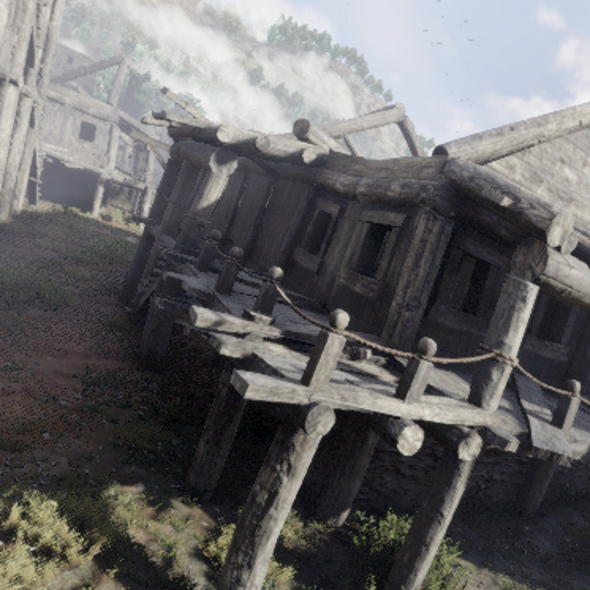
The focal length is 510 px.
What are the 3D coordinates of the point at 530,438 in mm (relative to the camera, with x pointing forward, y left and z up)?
(5856, -2962, -1801)

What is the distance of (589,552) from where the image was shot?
8.61 metres

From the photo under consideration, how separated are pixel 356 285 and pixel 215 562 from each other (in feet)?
15.9

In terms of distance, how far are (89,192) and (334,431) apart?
25909 mm

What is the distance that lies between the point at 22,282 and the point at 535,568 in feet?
42.8

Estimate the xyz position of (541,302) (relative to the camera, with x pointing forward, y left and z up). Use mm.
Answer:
(8981, -4638, -142)

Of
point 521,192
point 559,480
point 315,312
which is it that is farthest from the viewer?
point 559,480

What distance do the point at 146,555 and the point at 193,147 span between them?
926 cm

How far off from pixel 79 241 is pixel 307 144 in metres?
12.7

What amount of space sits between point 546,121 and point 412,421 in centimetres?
622

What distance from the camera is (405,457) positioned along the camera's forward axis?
8402mm

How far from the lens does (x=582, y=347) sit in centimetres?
951

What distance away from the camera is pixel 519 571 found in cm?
777

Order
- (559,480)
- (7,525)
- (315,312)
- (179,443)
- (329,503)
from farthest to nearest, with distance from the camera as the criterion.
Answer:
1. (559,480)
2. (315,312)
3. (179,443)
4. (329,503)
5. (7,525)

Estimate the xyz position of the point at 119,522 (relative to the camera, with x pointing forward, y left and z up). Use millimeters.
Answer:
(6023, 2028, -2691)

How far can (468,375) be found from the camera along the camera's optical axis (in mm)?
8229

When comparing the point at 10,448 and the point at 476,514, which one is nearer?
the point at 10,448

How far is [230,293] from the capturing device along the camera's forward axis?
326 inches

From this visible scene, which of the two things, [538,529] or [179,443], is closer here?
[179,443]

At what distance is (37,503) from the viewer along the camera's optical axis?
556cm

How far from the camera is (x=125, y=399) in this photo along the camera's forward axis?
9303 mm

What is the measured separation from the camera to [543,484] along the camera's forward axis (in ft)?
31.8

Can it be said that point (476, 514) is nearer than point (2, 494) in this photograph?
No
